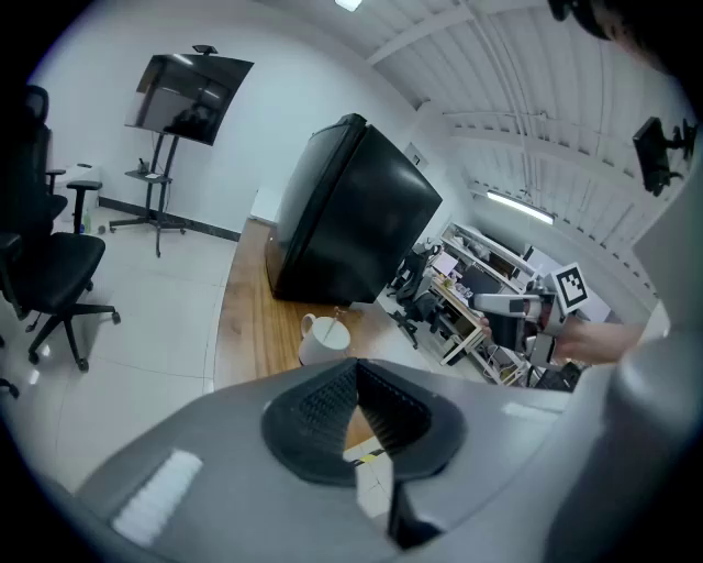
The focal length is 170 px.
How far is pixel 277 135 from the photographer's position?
1292 mm

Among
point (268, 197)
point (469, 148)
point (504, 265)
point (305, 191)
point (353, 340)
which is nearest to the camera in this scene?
point (305, 191)

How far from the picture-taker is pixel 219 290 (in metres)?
1.142

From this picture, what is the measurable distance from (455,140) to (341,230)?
3.060 m

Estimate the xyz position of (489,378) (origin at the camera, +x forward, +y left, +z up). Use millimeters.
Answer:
(2133, -2318, -1683)

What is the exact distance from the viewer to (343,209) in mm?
363

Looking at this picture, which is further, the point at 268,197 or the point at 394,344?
the point at 268,197

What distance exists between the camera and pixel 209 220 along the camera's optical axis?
1.478 metres

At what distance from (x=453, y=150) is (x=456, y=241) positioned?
174.9 centimetres

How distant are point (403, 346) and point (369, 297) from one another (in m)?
0.222

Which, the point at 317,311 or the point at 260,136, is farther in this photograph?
the point at 260,136

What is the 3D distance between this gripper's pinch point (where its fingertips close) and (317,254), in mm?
338

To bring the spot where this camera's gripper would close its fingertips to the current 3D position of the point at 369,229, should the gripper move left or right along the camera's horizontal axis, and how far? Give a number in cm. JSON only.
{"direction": "right", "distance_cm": 3.4}

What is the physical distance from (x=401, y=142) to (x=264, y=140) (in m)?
1.631

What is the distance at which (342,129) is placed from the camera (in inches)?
10.86

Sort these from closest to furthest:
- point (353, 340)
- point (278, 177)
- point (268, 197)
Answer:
point (353, 340)
point (268, 197)
point (278, 177)

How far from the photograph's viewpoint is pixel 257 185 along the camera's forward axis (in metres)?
1.513

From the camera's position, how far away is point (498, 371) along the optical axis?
2073 mm

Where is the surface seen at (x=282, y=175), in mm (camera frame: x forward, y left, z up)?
(1565, 779, 1157)

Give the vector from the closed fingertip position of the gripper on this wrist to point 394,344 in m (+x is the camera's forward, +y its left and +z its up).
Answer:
(0.443, -0.135, -0.171)

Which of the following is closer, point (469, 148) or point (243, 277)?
point (243, 277)

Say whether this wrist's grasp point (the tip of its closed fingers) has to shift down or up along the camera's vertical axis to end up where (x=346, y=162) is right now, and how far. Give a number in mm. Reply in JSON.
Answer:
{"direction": "up", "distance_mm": 297}

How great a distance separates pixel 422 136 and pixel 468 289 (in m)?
2.379

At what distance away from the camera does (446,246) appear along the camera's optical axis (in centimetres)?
347.0

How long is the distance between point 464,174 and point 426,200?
3.441 m

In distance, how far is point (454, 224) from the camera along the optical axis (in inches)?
126.89

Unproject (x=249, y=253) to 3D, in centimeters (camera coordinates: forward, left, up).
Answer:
(53.3, 37.1, 9.7)
